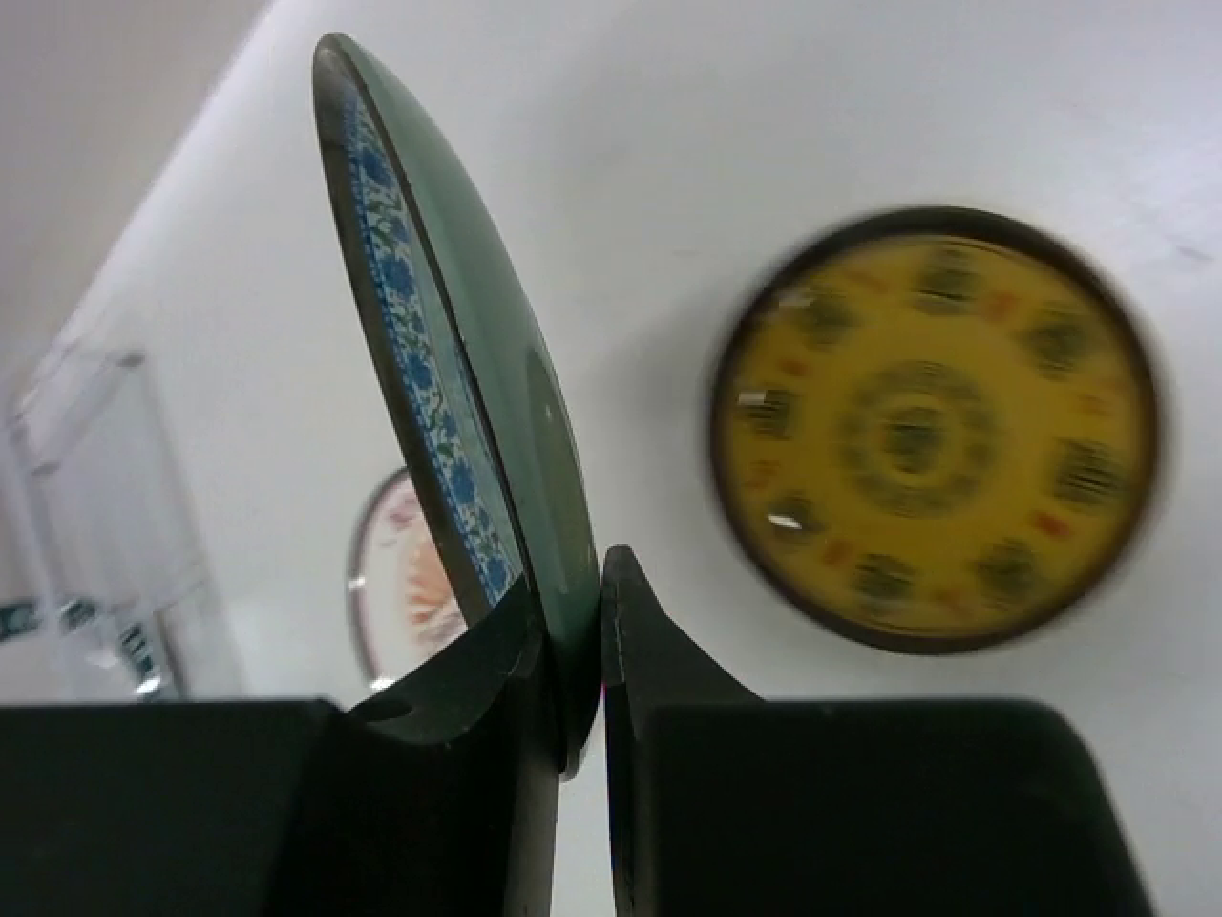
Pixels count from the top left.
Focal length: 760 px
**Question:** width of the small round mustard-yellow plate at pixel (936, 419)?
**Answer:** The small round mustard-yellow plate at pixel (936, 419) has a width of 14.7 centimetres.

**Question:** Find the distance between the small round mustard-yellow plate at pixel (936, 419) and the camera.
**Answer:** Relative to the camera, the small round mustard-yellow plate at pixel (936, 419) sits at a depth of 25.7 centimetres.

